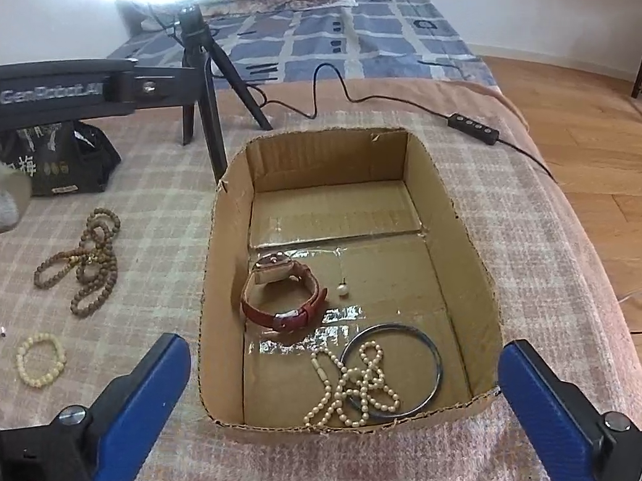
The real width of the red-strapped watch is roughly 6.1cm.
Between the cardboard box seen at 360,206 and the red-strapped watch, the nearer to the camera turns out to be the red-strapped watch.
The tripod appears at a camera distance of 33.8cm.
